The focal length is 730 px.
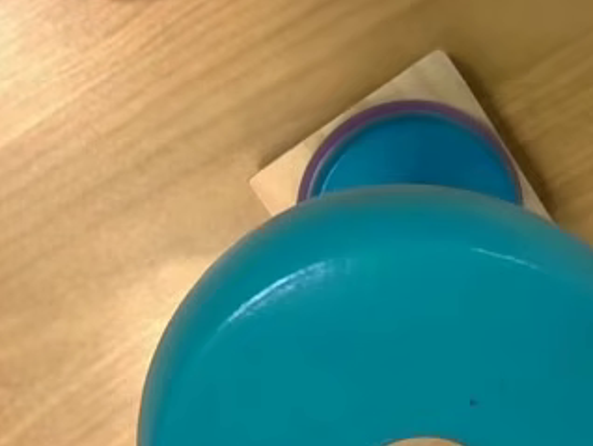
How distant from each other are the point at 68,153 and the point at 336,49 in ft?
0.35

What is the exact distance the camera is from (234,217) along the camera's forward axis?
28.9 centimetres

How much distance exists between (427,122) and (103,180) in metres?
0.13

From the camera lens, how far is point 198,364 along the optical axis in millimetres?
69

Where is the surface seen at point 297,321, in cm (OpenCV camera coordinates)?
(0.0, 0.9, 6.7)

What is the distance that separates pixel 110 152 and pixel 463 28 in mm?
139

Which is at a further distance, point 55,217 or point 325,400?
point 55,217

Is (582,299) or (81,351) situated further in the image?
(81,351)

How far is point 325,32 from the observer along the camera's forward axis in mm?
276

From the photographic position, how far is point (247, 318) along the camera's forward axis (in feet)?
0.22

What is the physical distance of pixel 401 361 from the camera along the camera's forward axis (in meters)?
0.07

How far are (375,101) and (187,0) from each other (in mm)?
79

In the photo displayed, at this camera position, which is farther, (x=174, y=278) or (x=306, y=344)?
(x=174, y=278)

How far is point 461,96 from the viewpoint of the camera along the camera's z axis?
257mm

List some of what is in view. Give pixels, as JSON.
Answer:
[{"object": "dark blue ring", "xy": [411, 155]}]

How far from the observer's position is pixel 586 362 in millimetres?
65

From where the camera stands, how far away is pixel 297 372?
0.07 meters

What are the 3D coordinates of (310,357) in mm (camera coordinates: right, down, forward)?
(1, 12, 67)
